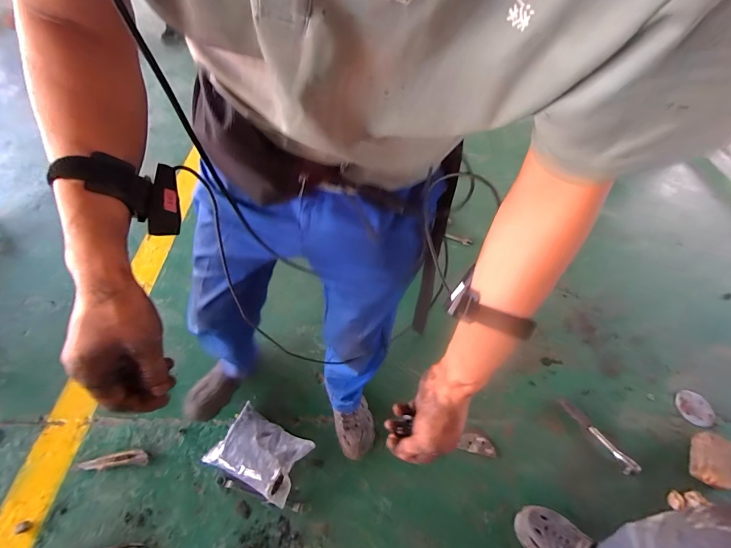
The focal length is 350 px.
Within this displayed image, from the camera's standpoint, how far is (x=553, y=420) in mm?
1115

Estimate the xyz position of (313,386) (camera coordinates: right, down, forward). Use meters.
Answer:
(-0.161, 0.350, 1.100)

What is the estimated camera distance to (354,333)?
698mm

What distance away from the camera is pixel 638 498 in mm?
950

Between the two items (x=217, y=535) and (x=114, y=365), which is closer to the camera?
(x=114, y=365)

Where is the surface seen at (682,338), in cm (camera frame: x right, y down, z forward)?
(114.7, 23.3, 128.1)

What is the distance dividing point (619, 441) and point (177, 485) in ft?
4.110

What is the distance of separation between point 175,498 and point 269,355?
42.3 centimetres

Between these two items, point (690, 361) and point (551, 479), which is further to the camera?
point (690, 361)

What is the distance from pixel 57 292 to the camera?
1.174 metres

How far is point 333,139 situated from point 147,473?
3.358 feet

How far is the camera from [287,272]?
121.3 cm

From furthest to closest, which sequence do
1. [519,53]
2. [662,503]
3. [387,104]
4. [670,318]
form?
[670,318], [662,503], [387,104], [519,53]

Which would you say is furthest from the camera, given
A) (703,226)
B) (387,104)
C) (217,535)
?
(703,226)

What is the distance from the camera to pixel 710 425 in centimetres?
114.1

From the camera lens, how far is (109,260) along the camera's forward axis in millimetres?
302

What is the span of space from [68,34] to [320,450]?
1012 mm

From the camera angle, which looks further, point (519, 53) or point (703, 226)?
point (703, 226)

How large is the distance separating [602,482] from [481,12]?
1243mm

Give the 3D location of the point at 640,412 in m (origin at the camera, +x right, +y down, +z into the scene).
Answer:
(0.874, 0.442, 1.127)

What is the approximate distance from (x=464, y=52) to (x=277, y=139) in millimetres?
240

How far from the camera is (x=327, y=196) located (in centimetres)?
53.1

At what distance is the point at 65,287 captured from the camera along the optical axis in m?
1.206
